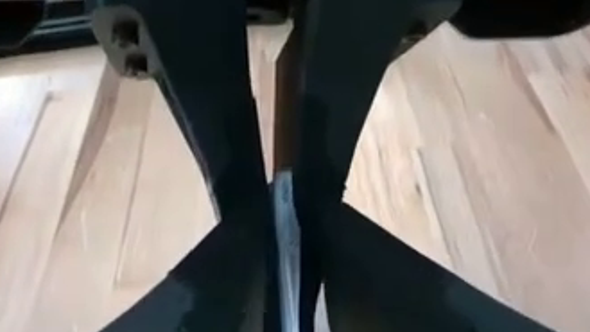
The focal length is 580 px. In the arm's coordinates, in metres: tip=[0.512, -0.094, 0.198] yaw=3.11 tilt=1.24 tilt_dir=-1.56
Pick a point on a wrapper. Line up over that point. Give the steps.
Wrapper: at (282, 266)
Going straight down, the gripper lands: below the image
Error right in the image ≈ -0.004 m
Error up in the image ≈ -0.002 m
Image right, in the arm's axes = (cos(yaw), sin(yaw)) = (cos(3.11), sin(3.11)) = (-1.000, 0.032)
Image up, in the arm's axes = (-sin(yaw), cos(yaw)) = (-0.032, -1.000)
Move = error right × image right + error up × image up = -0.004 × (-1.000, 0.032) + (-0.002) × (-0.032, -1.000) = (0.004, 0.002) m
Target = tip + move = (0.512, -0.094) + (0.004, 0.002) = (0.516, -0.092) m
Length of the move = √(0.004² + 0.002²) = 0.004 m
Lined up to begin with (within 0.02 m)? 0.004 < 0.02, so yes
